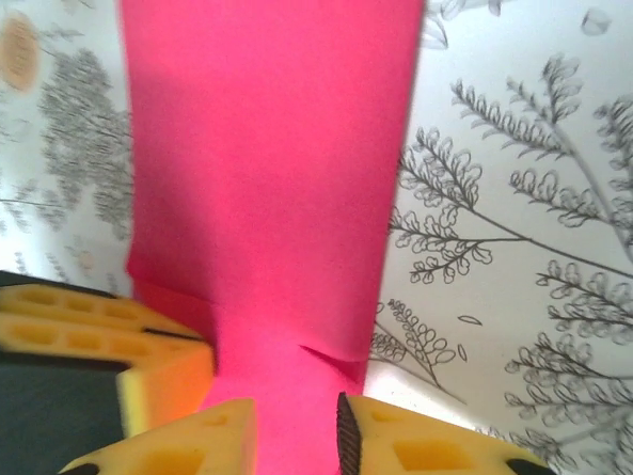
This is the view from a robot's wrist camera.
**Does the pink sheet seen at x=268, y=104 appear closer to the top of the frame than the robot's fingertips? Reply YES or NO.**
YES

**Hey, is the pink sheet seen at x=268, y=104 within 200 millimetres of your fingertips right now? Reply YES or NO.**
YES

